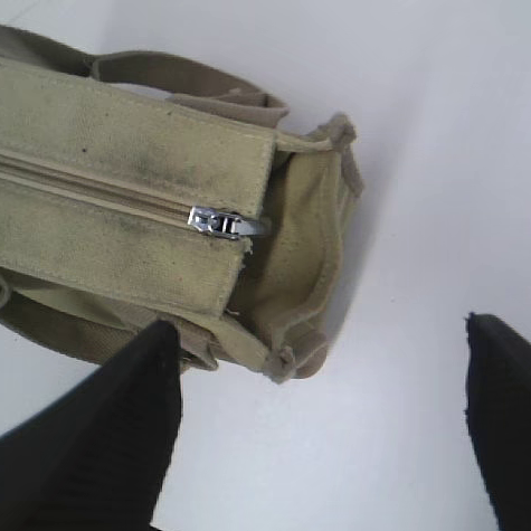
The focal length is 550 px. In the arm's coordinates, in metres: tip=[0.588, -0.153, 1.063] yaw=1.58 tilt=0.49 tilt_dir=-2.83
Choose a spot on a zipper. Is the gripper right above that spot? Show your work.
Zipper: at (220, 224)
Going straight down, the gripper lands at: (375, 297)
Error right in the image ≈ -0.061 m
Error up in the image ≈ 0.041 m
Image right, in the arm's axes = (cos(yaw), sin(yaw)) = (cos(1.58), sin(1.58)) = (-0.009, 1.000)
Image up, in the arm's axes = (-sin(yaw), cos(yaw)) = (-1.000, -0.009)
Move = error right × image right + error up × image up = -0.061 × (-0.009, 1.000) + 0.041 × (-1.000, -0.009) = (-0.040, -0.061) m
Target = tip + move = (0.588, -0.153) + (-0.040, -0.061) = (0.548, -0.214) m
Length of the move = √((-0.040)² + (-0.061)²) = 0.073 m
Lined up (within 0.02 m)? 0.073 ≥ 0.02, so no
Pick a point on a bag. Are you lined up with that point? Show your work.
Bag: at (126, 209)
Going straight down, the gripper lands at: (375, 297)
Error right in the image ≈ -0.103 m
Error up in the image ≈ 0.048 m
Image right, in the arm's axes = (cos(yaw), sin(yaw)) = (cos(1.58), sin(1.58)) = (-0.009, 1.000)
Image up, in the arm's axes = (-sin(yaw), cos(yaw)) = (-1.000, -0.009)
Move = error right × image right + error up × image up = -0.103 × (-0.009, 1.000) + 0.048 × (-1.000, -0.009) = (-0.047, -0.103) m
Target = tip + move = (0.588, -0.153) + (-0.047, -0.103) = (0.541, -0.256) m
Length of the move = √((-0.047)² + (-0.103)²) = 0.113 m
Lined up (within 0.02 m)? 0.113 ≥ 0.02, so no
